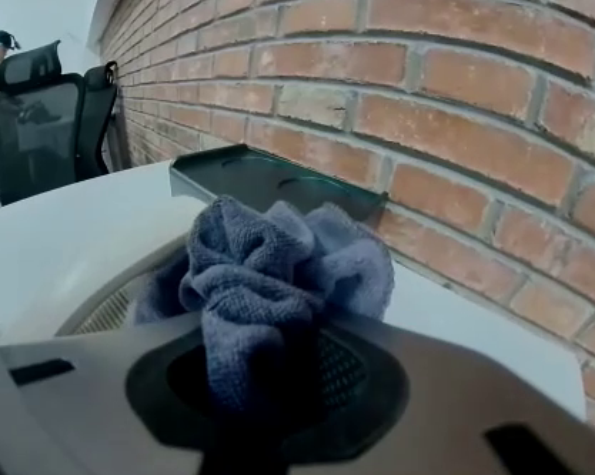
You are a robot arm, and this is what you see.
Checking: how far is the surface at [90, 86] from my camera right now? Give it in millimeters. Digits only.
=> 760
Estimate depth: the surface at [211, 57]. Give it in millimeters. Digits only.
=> 316
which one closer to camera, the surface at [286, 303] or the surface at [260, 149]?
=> surface at [286, 303]
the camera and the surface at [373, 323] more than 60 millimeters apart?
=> yes
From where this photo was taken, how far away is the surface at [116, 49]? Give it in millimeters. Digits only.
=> 723
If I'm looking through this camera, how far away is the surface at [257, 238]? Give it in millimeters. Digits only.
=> 85
